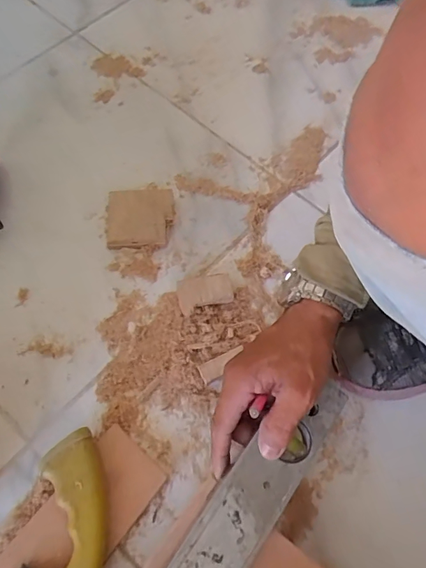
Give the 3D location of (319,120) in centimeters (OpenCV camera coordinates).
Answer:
(14.7, -22.4, 58.8)

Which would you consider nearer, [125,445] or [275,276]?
[125,445]

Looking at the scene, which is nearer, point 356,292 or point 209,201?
point 356,292

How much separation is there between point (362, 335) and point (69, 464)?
300 millimetres

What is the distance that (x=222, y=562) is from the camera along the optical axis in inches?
12.28

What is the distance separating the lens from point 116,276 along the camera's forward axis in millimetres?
485

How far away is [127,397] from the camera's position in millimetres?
429

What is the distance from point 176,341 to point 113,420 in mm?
100

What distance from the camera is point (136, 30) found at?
62.9 centimetres

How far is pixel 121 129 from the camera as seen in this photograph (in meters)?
0.570

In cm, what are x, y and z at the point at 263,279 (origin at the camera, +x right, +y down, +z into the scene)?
(5.7, -0.5, 48.9)

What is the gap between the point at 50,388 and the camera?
43.3 cm

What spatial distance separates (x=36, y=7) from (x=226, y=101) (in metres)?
0.329

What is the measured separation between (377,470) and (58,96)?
60.2 centimetres

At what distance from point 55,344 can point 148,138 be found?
0.958 ft

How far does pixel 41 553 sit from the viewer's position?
1.172 ft

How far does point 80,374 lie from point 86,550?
0.524ft

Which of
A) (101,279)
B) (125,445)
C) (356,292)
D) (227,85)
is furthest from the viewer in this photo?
(227,85)

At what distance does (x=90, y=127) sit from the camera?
0.572m

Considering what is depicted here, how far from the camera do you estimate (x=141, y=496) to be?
1.254 ft

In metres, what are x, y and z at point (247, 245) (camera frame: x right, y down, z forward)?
(0.042, -0.046, 0.511)

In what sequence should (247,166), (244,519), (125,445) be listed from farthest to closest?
(247,166), (125,445), (244,519)
